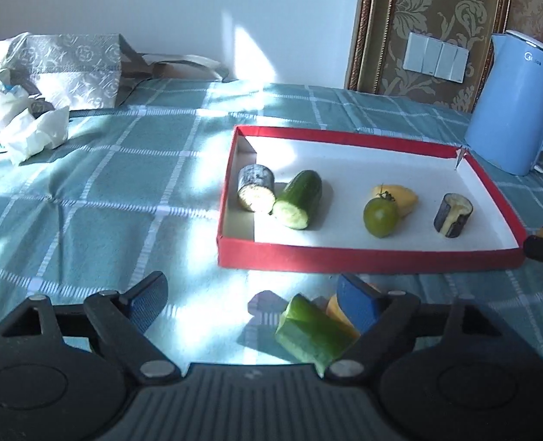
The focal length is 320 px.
In camera coordinates, the worktop at (124, 191) has a depth of 302 mm.
In camera coordinates, the spot at (232, 146) has a depth of 328 mm.
In camera coordinates, the red tray at (367, 259) has a depth of 242 mm.
In camera coordinates, the spot at (442, 364) has a depth of 59 mm.
